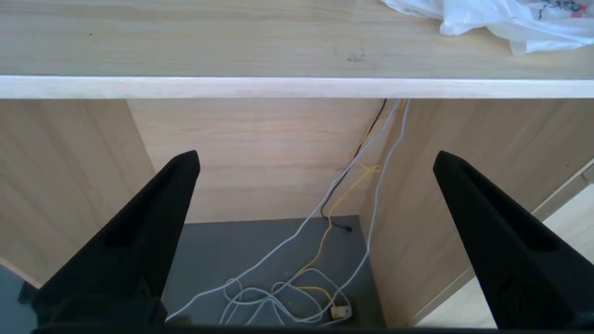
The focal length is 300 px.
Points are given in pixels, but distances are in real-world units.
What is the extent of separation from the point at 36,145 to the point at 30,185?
0.06 metres

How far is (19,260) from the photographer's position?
1.379ft

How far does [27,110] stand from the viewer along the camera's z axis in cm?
44.9

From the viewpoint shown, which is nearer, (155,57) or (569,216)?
(155,57)

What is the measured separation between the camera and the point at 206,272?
3.488 ft

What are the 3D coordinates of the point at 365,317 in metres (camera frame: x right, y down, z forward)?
(0.233, 0.483, 1.012)

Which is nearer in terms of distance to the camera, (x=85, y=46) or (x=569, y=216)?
(x=85, y=46)

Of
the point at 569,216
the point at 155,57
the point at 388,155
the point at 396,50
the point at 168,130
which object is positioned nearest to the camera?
the point at 155,57

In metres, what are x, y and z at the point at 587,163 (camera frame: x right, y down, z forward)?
(0.372, -0.014, 0.382)

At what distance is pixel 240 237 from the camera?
3.776 ft

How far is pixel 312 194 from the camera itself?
1.12 metres

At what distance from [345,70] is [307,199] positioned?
90.4 cm

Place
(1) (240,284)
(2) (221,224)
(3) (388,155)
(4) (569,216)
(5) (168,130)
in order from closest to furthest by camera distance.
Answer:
(4) (569,216) → (5) (168,130) → (3) (388,155) → (1) (240,284) → (2) (221,224)

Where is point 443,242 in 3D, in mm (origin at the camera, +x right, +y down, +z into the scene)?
(334, 156, 682)

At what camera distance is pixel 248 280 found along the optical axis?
3.463 feet

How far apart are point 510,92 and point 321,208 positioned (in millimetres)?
940

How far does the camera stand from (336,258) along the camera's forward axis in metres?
1.12

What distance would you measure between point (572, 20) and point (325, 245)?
3.193ft

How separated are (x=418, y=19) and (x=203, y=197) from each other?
91.1cm

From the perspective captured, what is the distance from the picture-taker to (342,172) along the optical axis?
1.03 meters

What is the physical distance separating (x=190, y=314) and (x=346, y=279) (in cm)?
53.6

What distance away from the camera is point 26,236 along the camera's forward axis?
43.5cm

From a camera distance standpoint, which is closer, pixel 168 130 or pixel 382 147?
pixel 168 130
